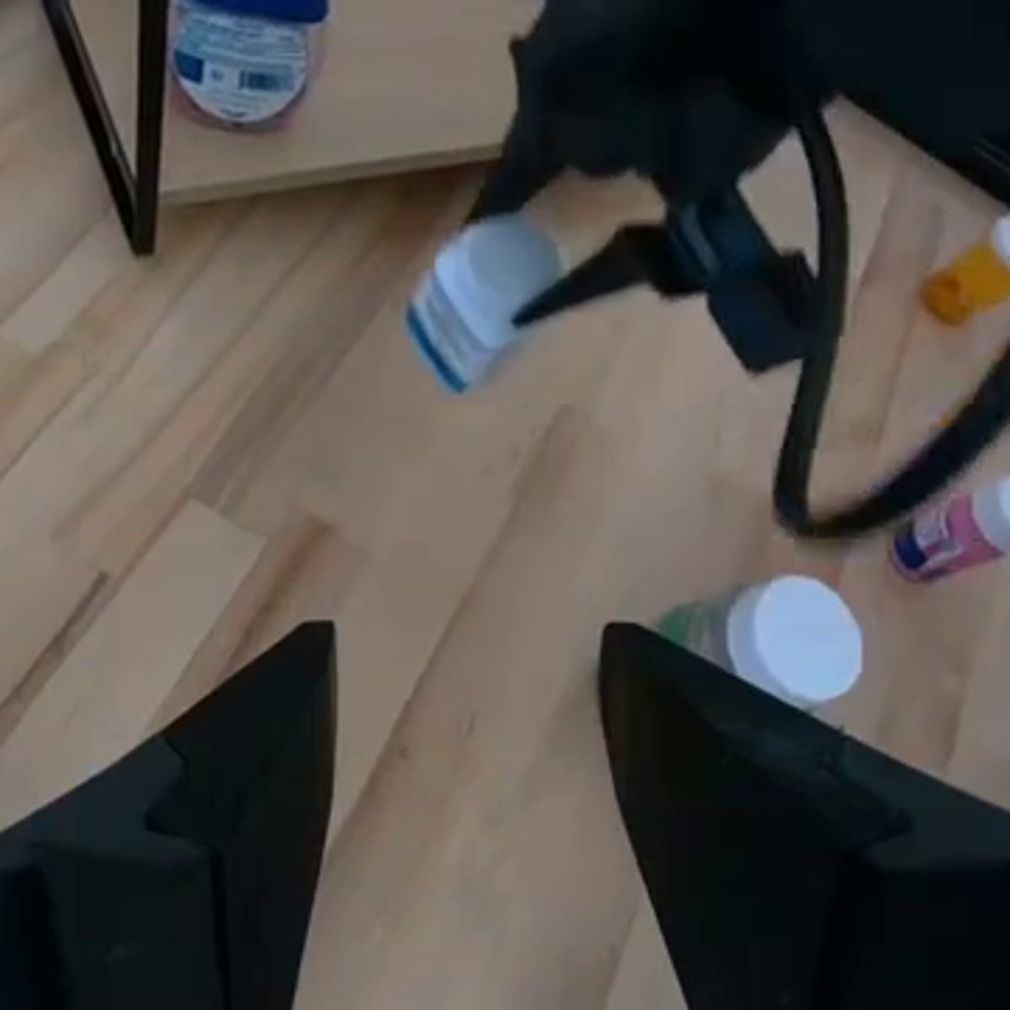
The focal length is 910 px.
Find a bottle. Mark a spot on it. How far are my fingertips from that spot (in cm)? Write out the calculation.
Where the fingertips would meet: at (480, 671), depth ~ 11.0 cm
Bottle: at (481, 295), depth ~ 35.3 cm
Ahead = object depth - fingertip depth = 35.3 - 11.0 = 24.3 cm
Right of the fingertips ~ 2.3 cm
Down from the fingertips ~ -10.3 cm
Total distance = sqrt(ahead**2 + right**2 + down**2) = sqrt(24.3**2 + 2.3**2 + (-10.3)**2) = 26.5 cm
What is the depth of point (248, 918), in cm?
6.6
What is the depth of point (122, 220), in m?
0.458
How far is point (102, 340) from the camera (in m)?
0.435
